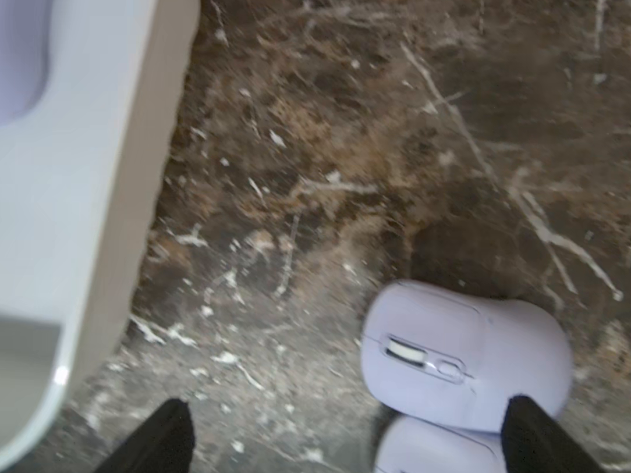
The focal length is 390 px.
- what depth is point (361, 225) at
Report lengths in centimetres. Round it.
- 21 cm.
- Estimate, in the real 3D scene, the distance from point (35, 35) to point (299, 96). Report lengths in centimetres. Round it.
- 13 cm.
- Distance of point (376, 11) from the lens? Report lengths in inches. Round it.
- 8 in.
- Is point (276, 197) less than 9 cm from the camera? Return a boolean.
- False
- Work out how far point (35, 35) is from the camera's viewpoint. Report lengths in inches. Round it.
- 8 in.
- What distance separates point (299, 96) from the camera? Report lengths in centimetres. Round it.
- 21 cm.
